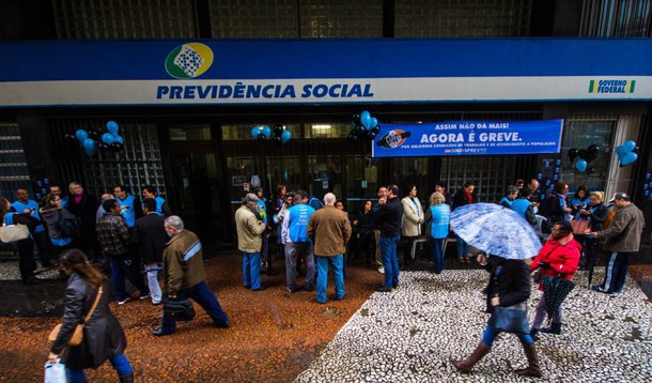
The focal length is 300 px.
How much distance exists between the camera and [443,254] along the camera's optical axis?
586 centimetres

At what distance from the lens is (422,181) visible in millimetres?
7184

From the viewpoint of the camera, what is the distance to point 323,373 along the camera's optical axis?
3.23 m

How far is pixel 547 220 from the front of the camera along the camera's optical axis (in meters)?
5.62

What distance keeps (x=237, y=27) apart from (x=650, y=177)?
32.5 feet

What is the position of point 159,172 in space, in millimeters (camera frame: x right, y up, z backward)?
(-3843, 433, -6848)

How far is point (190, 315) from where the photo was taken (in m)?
3.65

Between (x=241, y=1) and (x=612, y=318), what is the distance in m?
8.69

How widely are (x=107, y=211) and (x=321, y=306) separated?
3468 millimetres

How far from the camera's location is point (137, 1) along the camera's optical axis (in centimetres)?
646

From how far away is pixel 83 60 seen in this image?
5707 millimetres

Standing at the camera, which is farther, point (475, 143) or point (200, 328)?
point (475, 143)

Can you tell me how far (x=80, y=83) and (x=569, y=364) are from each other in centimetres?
884

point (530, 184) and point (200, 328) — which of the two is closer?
point (200, 328)

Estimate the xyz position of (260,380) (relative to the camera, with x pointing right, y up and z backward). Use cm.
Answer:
(-70, -202, -318)

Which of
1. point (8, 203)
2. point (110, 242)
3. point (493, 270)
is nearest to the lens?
point (493, 270)

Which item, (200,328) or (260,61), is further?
(260,61)

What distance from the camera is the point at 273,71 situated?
19.3 ft

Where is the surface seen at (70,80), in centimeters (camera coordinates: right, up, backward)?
(-498, 215, -576)

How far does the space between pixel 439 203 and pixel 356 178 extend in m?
2.24

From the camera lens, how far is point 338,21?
6695 mm

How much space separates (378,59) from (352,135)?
61.8 inches

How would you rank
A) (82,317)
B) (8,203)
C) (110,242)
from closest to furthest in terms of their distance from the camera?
(82,317) → (110,242) → (8,203)
